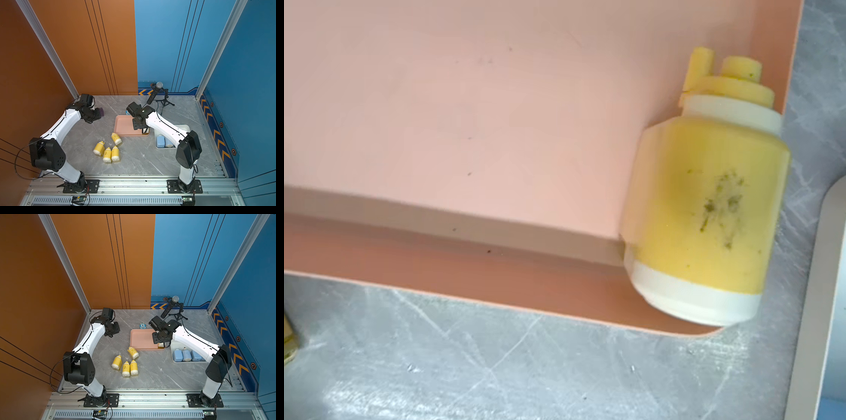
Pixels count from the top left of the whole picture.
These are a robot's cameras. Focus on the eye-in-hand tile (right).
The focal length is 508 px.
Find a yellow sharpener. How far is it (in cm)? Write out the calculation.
Pixel: (711, 189)
Opposite edges: (679, 317), (735, 55)
Span in the image = sqrt((735 - 679)^2 + (317 - 55)^2) = 268 px
Physical span ≈ 8.9 cm
Depth = focal length * physical span / span in the image = 508 * 8.9 / 268 = 16.9 cm
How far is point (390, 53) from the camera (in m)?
0.242
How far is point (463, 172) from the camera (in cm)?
24.6
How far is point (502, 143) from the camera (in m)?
0.245
